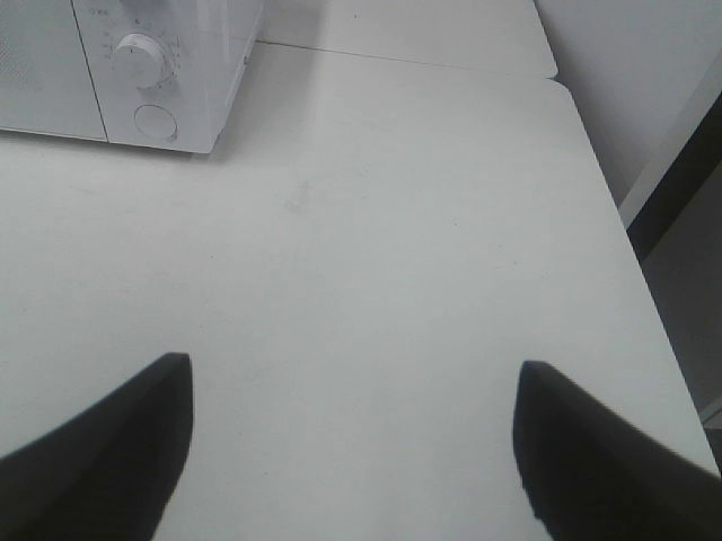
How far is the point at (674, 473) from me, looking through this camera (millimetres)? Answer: The camera sees the point at (674, 473) at a depth of 82 millimetres.
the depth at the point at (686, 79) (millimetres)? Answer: The point at (686, 79) appears at a camera distance of 544 millimetres.
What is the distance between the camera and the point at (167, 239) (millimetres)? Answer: The camera sees the point at (167, 239) at a depth of 455 millimetres.
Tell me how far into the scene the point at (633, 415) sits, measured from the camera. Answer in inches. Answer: The estimated depth of the point at (633, 415) from the camera is 15.4 inches.
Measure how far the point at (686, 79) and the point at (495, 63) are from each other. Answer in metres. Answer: The Euclidean distance from the point at (686, 79) to the point at (495, 63) measures 0.223 metres.
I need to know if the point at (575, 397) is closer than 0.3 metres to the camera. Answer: Yes
